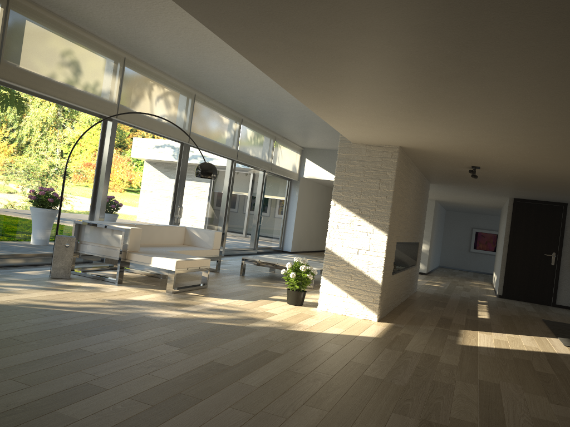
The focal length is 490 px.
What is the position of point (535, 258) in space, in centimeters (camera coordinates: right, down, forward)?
(476, 98, 938)

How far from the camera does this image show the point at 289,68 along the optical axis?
10.3 feet

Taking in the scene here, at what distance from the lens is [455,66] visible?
2.71 m

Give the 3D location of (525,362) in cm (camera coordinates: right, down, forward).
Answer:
(214, 139, 440)

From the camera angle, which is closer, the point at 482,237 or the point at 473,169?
the point at 473,169

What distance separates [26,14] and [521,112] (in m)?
5.20

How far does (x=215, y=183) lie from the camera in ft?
32.5

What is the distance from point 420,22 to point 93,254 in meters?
4.92

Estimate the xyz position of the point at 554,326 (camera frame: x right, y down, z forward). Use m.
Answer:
(3.65, 1.62, 6.69)

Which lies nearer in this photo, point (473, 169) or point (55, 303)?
point (55, 303)

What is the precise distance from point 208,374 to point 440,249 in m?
14.7

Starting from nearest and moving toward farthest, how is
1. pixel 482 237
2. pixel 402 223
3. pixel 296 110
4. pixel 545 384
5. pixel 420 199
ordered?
1. pixel 545 384
2. pixel 402 223
3. pixel 420 199
4. pixel 296 110
5. pixel 482 237

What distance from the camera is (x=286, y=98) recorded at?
8.51m

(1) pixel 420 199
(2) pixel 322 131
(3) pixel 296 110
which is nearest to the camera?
(1) pixel 420 199

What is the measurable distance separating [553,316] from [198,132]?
670cm

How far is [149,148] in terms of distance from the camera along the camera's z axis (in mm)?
7882

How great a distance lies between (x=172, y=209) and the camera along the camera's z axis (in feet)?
28.4

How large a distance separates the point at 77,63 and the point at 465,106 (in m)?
4.91

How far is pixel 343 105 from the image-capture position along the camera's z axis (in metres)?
3.93

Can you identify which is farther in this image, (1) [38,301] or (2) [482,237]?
(2) [482,237]

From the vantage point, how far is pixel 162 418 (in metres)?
2.30

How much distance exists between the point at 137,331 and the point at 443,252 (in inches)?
576

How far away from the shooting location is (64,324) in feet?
12.1
